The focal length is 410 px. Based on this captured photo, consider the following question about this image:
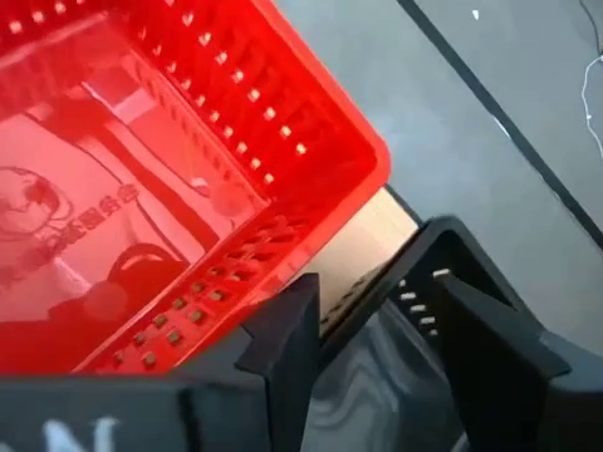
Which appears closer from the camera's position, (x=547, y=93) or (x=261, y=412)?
(x=261, y=412)

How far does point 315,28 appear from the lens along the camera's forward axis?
3.397ft

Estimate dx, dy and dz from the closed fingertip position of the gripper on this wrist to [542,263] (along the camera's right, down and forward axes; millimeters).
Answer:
(717, 95, 1070)

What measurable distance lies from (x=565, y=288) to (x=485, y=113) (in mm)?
601

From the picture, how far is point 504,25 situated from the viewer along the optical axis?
1.27 m

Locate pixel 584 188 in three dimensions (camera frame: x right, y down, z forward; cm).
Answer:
(95.2, -12.5, 127.6)

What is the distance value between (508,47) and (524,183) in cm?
45.6

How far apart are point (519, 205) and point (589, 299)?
0.40m

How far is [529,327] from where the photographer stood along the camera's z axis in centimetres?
7.0

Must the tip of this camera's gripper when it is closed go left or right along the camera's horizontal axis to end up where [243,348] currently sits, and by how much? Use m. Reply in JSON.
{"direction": "left", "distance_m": 0.029}

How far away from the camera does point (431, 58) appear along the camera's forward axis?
1155 millimetres

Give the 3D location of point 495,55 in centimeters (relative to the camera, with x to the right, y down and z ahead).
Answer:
(61.8, -54.1, 123.4)

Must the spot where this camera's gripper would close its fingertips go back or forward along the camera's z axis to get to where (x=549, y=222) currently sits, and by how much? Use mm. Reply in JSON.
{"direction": "forward", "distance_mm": 1110}

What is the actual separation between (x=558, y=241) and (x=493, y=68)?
0.59 metres

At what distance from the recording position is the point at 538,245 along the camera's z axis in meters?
1.19

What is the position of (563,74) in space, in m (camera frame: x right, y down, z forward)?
(0.912, -0.528, 1.328)

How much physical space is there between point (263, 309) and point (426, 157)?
1089mm

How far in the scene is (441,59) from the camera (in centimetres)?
116.8

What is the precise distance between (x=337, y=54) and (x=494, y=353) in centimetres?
108.2

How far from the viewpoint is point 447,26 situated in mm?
1186

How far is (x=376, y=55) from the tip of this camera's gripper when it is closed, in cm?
110.7

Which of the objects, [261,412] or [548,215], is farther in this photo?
[548,215]

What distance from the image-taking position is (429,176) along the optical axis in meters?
1.08

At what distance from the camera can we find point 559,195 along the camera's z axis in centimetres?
124.7
